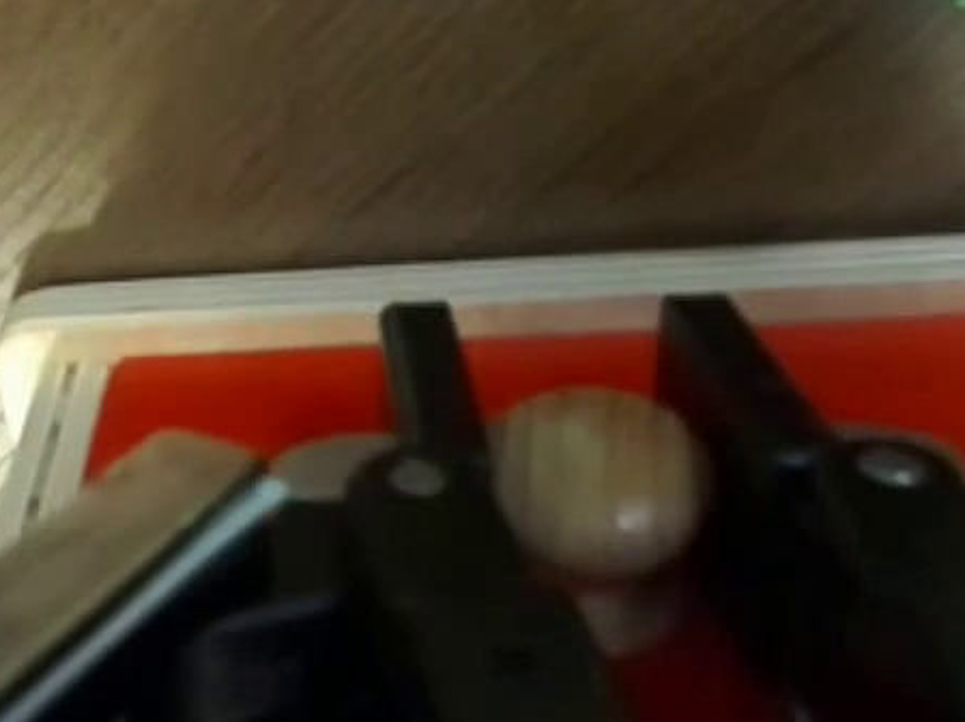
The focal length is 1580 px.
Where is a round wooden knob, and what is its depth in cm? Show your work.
Location: (596, 448)
Edges: (598, 390), (598, 581)
Span in pixels = 581 - 390 = 191 px
Actual span: about 1.8 cm
Distance = focal length * actual span / span in pixels = 1580 * 1.8 / 191 = 14.9 cm
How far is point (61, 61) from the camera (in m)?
0.197
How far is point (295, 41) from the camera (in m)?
0.193
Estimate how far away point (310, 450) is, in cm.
17.4
